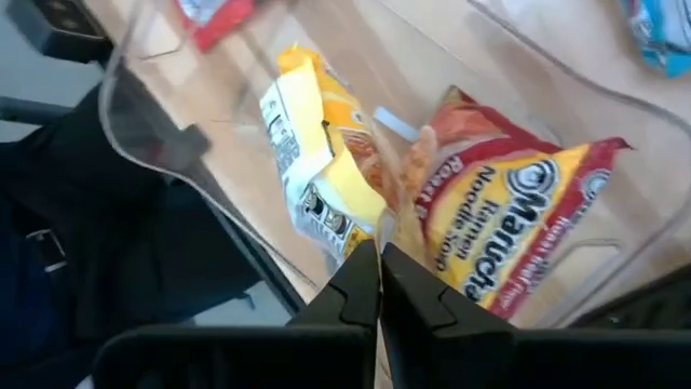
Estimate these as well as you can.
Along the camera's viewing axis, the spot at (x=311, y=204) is 5 inches out.
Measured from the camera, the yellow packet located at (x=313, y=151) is 5 inches away.
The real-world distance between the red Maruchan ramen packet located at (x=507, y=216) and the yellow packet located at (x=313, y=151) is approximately 4 inches.
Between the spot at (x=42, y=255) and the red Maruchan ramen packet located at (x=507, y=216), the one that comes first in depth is the red Maruchan ramen packet located at (x=507, y=216).
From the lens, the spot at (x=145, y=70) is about 12 inches away.
